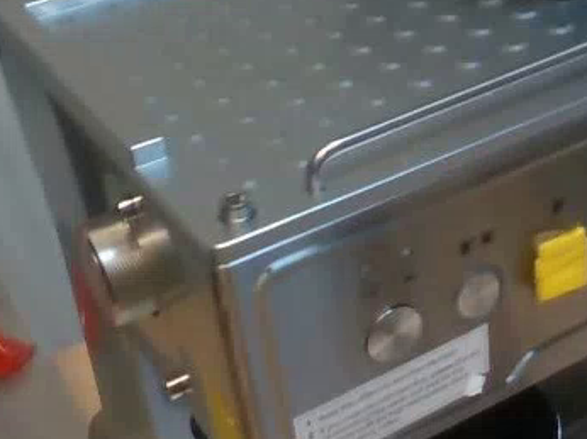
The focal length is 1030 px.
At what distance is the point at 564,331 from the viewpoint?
12.87 inches

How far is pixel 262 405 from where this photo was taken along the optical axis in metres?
0.281

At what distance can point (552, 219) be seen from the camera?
298 mm

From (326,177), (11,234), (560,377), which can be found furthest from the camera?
(11,234)

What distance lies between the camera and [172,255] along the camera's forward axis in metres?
0.282

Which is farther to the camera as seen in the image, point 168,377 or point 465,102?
point 168,377

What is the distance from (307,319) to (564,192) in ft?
0.276

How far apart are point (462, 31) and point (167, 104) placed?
9.6 cm

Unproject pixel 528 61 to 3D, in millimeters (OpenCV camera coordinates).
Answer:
(68, -46, 301)

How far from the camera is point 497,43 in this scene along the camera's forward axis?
316 mm

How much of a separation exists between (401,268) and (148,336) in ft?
0.368

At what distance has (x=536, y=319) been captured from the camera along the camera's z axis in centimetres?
31.7

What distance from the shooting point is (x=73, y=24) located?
14.48 inches

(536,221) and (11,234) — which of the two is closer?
(536,221)

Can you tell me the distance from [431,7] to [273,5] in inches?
2.19

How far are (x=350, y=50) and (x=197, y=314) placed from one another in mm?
101

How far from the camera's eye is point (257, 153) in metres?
0.281

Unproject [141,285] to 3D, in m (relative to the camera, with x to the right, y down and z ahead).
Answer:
(-0.045, 0.020, 0.303)

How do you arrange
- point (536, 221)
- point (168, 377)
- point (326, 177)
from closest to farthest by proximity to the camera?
1. point (326, 177)
2. point (536, 221)
3. point (168, 377)

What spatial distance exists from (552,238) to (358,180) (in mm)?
69

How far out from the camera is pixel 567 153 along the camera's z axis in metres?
0.287

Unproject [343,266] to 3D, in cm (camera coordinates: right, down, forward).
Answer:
(1.3, 1.2, 26.9)

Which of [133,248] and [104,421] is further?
[104,421]
